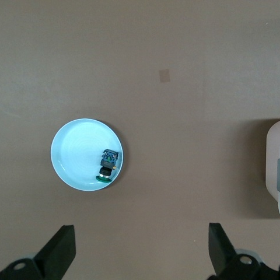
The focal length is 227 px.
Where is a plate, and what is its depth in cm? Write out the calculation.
Position in the image: (74, 152)
Edges: (50, 154), (123, 154)
Apparent size = 123 − 50 = 73 px
Physical size ≈ 18.7 cm
Depth = focal length × physical size / apparent size = 227 × 18.7 / 73 = 58.1 cm
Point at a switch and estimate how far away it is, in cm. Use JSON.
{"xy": [108, 166], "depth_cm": 55.0}
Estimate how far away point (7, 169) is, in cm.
60.0
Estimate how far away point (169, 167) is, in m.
0.574
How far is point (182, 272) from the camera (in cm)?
60.7
